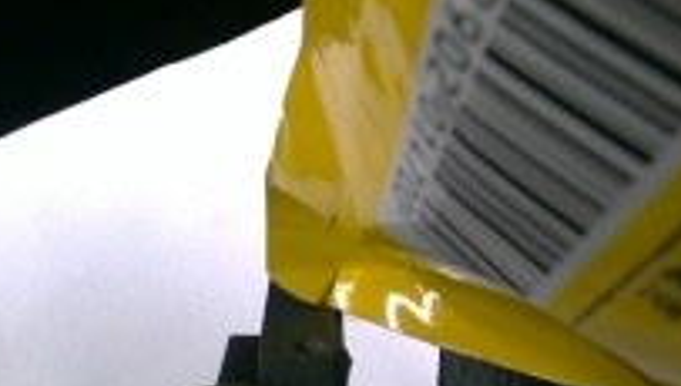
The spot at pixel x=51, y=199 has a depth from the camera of 35 cm.
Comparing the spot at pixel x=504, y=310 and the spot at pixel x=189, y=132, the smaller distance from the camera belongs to the spot at pixel x=504, y=310.
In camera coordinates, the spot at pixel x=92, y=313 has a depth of 28 cm.
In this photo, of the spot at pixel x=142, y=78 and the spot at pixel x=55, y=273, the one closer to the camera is the spot at pixel x=55, y=273.
